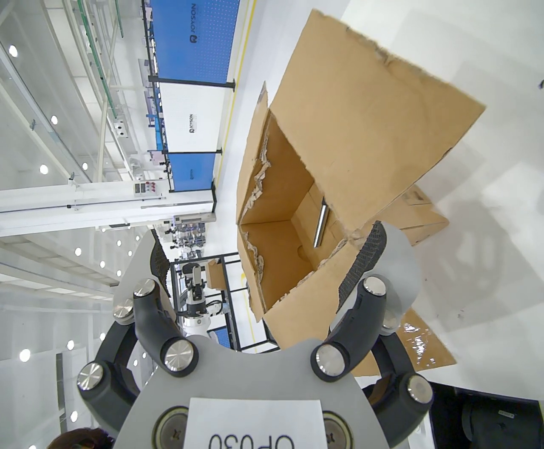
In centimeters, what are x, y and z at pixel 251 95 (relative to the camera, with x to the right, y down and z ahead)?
(-13.9, -145.2, 243.0)

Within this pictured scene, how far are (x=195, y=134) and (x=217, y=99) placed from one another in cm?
79.4

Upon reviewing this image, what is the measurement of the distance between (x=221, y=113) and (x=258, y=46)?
1434 mm

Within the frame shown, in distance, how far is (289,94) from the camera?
253 millimetres

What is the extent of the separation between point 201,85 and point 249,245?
10.313ft

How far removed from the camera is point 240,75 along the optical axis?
8.831 ft

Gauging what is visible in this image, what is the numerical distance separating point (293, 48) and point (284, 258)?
176.2 centimetres

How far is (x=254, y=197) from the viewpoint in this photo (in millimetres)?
450

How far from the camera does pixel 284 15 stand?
158.0cm

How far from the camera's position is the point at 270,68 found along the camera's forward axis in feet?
6.287

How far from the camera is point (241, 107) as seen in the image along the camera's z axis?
9.141 feet

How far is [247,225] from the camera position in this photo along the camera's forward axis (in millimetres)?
547

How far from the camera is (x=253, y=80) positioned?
7.603 ft

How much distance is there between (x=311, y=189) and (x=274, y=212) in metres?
0.113

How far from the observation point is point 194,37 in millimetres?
2292

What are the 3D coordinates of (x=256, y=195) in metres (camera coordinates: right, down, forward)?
(-0.015, -0.041, 0.442)

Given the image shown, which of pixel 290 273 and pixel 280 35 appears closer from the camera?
pixel 290 273

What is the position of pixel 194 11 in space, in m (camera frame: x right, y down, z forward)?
(-0.741, -2.213, 2.060)

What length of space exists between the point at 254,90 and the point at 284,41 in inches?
29.37

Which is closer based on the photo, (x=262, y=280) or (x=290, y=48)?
(x=262, y=280)
